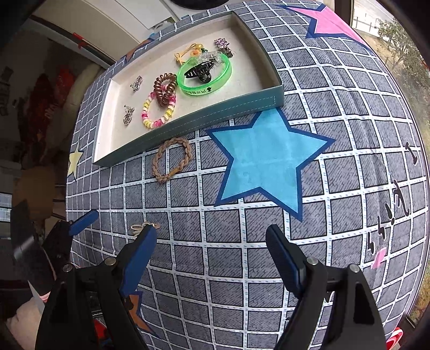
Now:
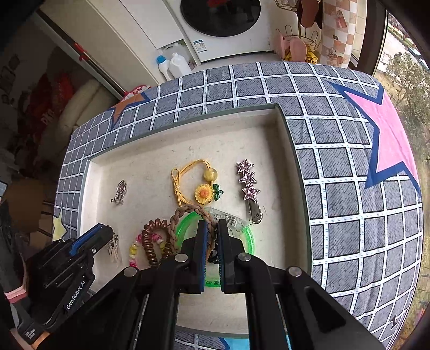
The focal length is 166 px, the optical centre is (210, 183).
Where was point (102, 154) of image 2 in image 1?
[122, 70]
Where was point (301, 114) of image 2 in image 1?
[254, 18]
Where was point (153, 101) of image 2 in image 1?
[157, 39]
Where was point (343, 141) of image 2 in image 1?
[283, 23]
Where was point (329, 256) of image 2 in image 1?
[290, 66]
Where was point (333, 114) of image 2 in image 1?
[276, 15]
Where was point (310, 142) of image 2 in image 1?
[260, 26]
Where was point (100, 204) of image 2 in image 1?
[119, 103]
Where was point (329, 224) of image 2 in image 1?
[282, 52]
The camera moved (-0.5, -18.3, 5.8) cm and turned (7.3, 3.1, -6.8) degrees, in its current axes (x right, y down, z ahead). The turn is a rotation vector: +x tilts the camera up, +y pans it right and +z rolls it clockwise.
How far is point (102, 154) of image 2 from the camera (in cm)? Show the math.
In image 1: (122, 70)
Lens distortion: too large to triangulate
Depth by eye ≈ 21.2 cm
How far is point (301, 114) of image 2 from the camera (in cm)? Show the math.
In image 1: (254, 18)
Lens distortion: too large to triangulate
Depth by eye ≈ 16.2 cm
